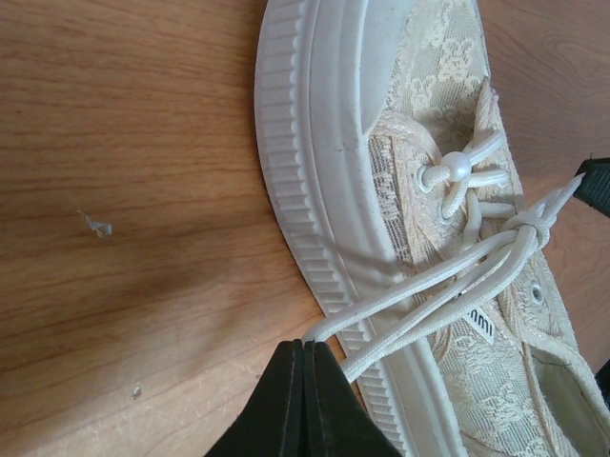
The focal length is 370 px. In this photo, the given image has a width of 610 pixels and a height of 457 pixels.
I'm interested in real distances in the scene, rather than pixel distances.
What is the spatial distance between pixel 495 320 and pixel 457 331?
0.60 inches

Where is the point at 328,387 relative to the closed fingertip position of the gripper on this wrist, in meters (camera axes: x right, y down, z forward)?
(0.004, -0.005, -0.026)

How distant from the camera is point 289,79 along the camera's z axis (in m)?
0.115

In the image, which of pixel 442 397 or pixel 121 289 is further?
pixel 442 397

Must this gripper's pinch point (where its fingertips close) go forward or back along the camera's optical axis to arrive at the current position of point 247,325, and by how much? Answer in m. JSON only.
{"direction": "forward", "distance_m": 0.040}

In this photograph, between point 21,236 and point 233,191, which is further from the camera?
point 233,191

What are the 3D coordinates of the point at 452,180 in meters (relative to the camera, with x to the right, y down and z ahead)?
(0.049, -0.016, 0.121)

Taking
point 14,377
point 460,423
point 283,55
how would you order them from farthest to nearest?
point 460,423 → point 283,55 → point 14,377

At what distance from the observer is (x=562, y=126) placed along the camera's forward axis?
1.051 ft

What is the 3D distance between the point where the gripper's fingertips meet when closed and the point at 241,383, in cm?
5.0

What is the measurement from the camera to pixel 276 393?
0.220ft

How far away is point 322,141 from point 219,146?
1.49 inches

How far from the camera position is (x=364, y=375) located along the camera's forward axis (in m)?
0.157

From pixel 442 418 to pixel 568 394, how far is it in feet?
0.224

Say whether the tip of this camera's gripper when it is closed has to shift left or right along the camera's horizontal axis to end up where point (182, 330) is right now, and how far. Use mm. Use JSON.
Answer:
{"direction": "left", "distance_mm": 39}

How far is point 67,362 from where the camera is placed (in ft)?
0.334

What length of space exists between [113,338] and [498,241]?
126 mm

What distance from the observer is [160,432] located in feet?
0.385

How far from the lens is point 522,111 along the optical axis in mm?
271

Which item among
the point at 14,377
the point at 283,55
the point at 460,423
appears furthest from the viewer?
the point at 460,423

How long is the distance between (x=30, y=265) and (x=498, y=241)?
0.461 ft

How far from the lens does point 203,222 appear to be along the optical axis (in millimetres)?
125

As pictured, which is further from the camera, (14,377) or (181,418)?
(181,418)

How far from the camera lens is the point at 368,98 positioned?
106mm

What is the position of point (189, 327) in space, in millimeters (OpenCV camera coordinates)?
(-37, 32, 122)

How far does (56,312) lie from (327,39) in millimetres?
107

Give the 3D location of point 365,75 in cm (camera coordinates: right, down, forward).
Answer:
(1.8, -4.4, 10.5)
